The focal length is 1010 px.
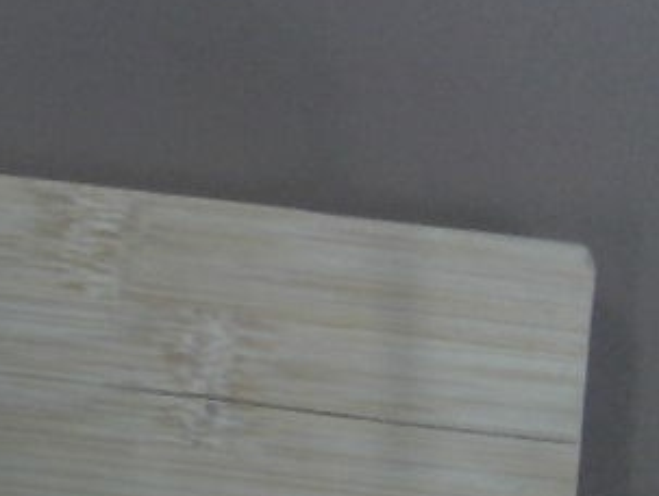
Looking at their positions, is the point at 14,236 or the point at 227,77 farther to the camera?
the point at 227,77

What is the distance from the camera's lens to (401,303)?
0.171 metres

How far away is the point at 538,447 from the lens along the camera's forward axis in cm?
16.9

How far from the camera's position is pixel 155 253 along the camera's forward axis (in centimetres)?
16.8

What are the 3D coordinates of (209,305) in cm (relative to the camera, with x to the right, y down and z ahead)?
(-2.0, 0.9, 16.8)

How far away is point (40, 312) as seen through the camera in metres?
0.164

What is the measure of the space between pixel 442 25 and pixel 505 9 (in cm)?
1.2

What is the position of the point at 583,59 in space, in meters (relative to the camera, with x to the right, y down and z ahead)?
(0.047, -0.035, 0.201)

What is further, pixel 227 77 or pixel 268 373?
pixel 227 77

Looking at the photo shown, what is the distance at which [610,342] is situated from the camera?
19.0cm

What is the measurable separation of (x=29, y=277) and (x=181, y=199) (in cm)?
2.9

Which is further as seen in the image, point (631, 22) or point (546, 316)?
point (631, 22)

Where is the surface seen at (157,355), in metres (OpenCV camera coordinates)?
(-0.028, 0.018, 0.165)

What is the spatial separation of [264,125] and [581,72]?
60mm

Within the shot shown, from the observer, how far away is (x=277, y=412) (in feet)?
0.541

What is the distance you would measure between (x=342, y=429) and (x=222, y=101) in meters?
0.067

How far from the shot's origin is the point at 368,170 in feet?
0.630

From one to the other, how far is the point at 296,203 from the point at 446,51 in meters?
0.041

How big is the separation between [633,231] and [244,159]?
73mm

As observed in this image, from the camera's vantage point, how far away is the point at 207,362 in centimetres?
16.6

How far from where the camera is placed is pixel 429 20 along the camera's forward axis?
0.654 feet
